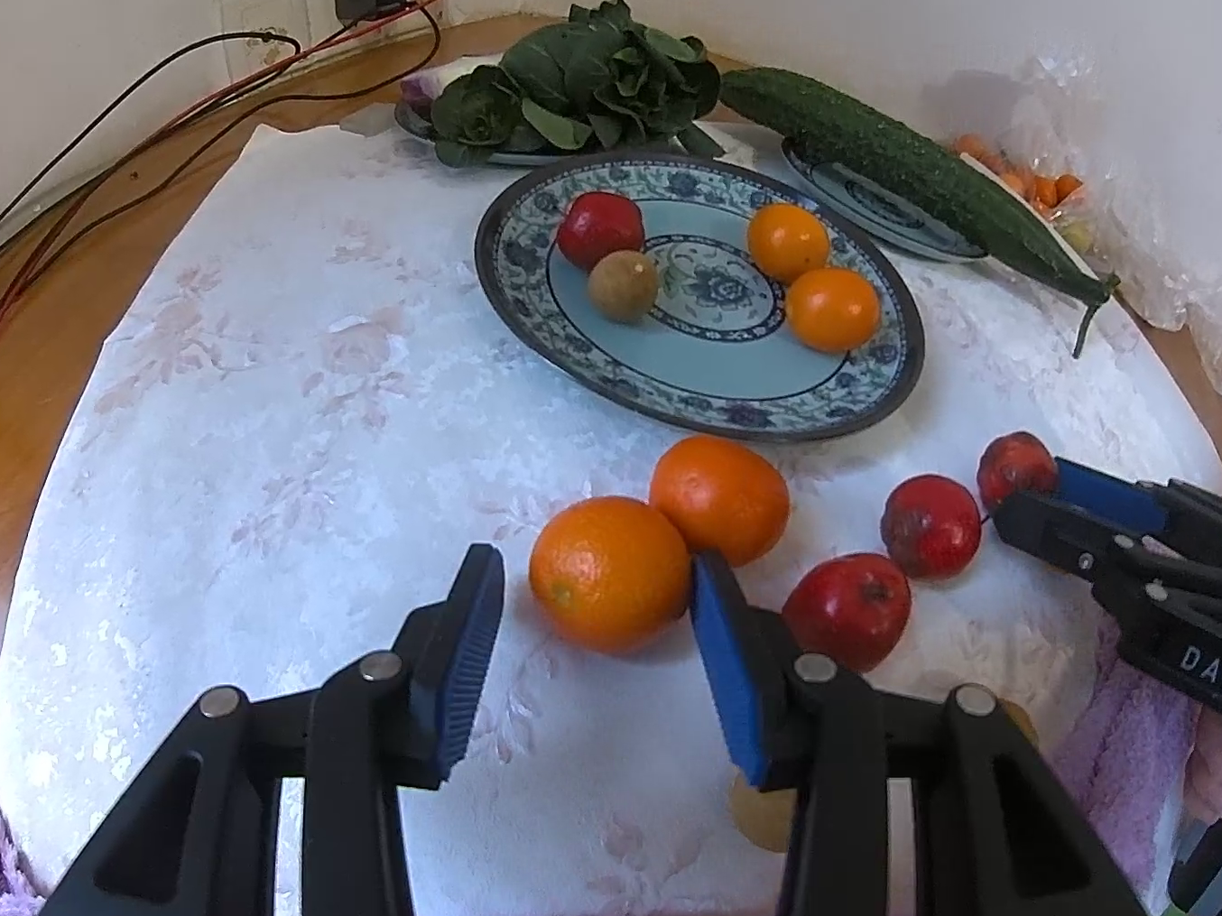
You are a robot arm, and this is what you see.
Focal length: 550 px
In image terms, the vertical direction the long bumpy green gourd at pixel (x=828, y=123) must move to reach the large blue floral plate at pixel (x=717, y=363) is down.
Pushing the long bumpy green gourd at pixel (x=828, y=123) to the large blue floral plate at pixel (x=717, y=363) moves it, in depth from the camera, closer
the on-screen vertical direction for getting the long bumpy green gourd at pixel (x=828, y=123) to the small brown fruit at pixel (x=622, y=282) is down
To reach the large blue floral plate at pixel (x=717, y=363), the white cloth at pixel (x=310, y=408) would have to move horizontally in the image, toward the right.
